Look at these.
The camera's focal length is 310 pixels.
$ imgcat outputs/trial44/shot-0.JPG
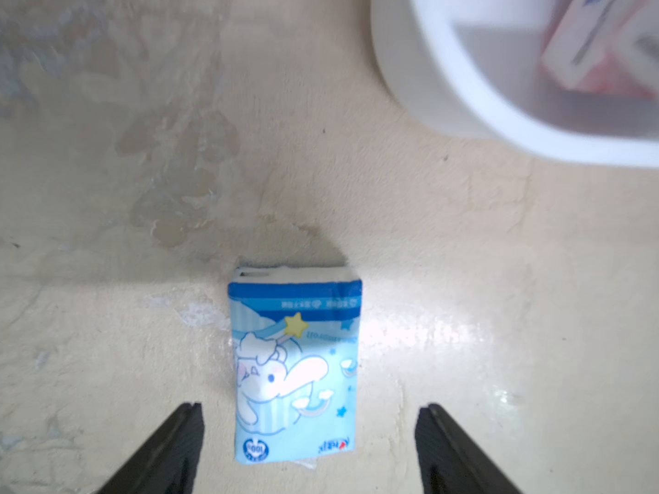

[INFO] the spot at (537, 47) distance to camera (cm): 13
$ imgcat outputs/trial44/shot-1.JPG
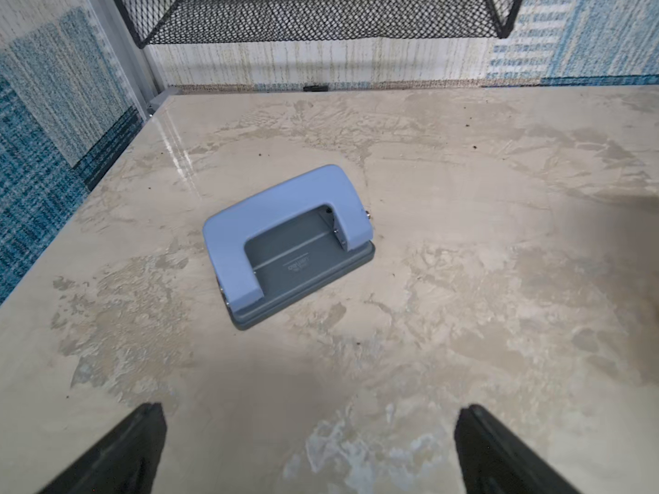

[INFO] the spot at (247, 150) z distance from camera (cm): 30
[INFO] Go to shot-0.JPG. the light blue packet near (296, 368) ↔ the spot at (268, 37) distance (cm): 12
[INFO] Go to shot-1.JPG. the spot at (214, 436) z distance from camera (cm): 15
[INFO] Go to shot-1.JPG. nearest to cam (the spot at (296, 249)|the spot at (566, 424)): spot at (566, 424)
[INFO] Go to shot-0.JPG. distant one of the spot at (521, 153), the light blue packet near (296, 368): spot at (521, 153)
